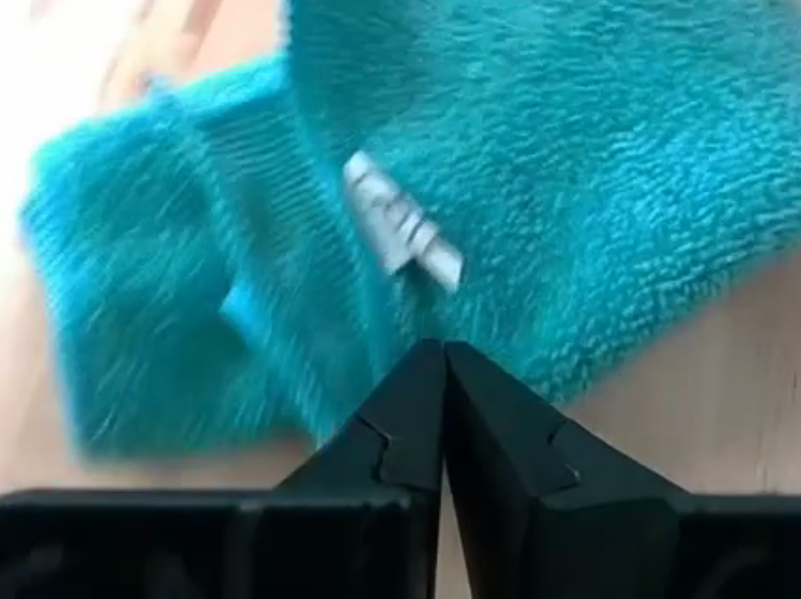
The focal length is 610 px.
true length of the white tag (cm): 3.4
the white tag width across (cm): 1.3
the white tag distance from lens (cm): 12.2
